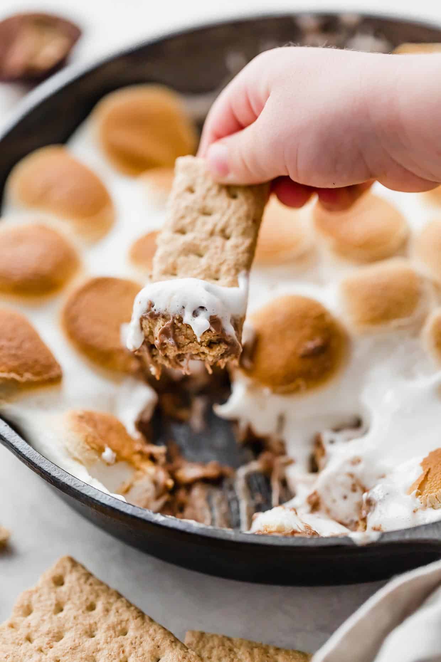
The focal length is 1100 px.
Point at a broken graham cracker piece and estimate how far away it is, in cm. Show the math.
Position in the image: (199, 273)
Opposite edges: (175, 367), (219, 184)
Size in the image = √((219 − 175)² + (367 − 184)²) = 188 px
Physical size ≈ 5.5 cm
Distance from the camera = focal length × physical size ÷ size in the image = 1100 × 5.5 ÷ 188 = 32.2 cm
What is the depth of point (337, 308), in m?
0.362
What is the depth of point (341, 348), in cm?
35.8
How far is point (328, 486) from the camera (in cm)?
34.2
